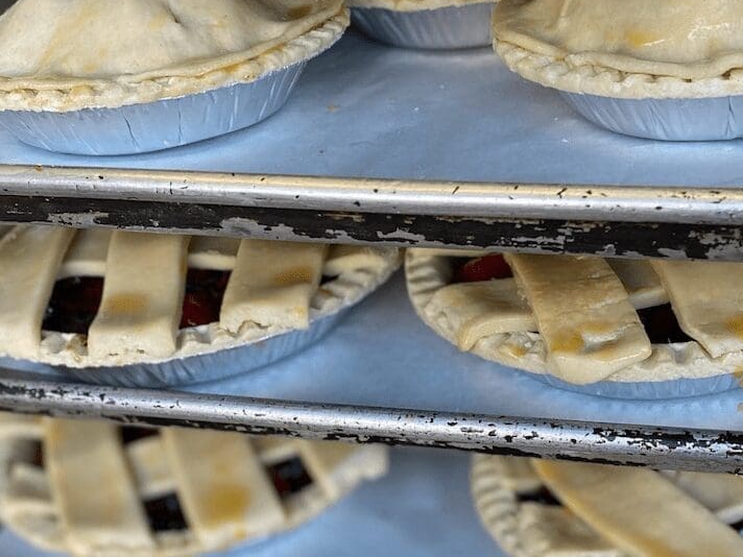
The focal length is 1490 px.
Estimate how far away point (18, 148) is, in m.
0.795
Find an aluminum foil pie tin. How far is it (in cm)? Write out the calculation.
Location: (209, 361)
Edges: (52, 369), (346, 313)
Size in the image = sqrt((346 - 52)^2 + (369 - 313)^2) = 299 px
Actual size ≈ 17.0 cm
Distance from the camera = focal length * actual size / size in the image = 1490 * 17.0 / 299 = 84.7 cm
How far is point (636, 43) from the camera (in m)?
0.727
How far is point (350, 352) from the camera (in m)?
0.860
